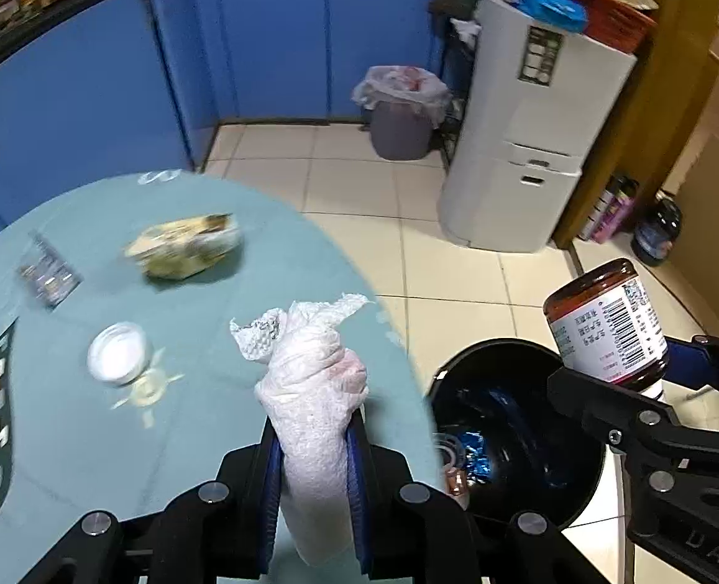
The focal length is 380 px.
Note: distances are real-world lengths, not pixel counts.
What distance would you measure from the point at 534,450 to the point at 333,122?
1.400m

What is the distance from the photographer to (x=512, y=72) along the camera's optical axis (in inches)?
26.32

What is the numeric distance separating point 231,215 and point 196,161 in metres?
1.126

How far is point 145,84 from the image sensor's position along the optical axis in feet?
2.608

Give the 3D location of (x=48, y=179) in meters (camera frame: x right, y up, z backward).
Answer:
(-0.548, 0.225, -0.502)

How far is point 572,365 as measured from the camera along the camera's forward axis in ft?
0.407

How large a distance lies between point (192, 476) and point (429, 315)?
832mm

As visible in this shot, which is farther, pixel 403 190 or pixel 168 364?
pixel 403 190

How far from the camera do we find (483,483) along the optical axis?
50.3 cm

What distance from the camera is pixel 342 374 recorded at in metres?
0.108

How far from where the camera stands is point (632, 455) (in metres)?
0.083

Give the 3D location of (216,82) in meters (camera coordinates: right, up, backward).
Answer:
(-0.528, 0.839, -1.270)

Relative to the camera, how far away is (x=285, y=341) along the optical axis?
111 mm

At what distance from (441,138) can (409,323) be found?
811 millimetres

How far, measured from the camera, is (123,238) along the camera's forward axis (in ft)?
0.898

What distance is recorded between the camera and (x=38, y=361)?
203mm

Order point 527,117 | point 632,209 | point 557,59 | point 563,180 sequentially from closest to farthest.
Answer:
point 557,59 → point 527,117 → point 563,180 → point 632,209

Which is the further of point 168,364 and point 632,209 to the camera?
point 632,209

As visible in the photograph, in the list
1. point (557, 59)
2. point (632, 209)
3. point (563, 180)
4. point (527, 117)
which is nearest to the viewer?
point (557, 59)

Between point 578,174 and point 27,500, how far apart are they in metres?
1.176

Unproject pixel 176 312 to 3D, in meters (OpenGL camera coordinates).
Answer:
(-0.121, -0.012, -0.233)

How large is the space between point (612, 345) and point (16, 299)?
40.1 cm

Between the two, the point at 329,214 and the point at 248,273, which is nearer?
the point at 248,273
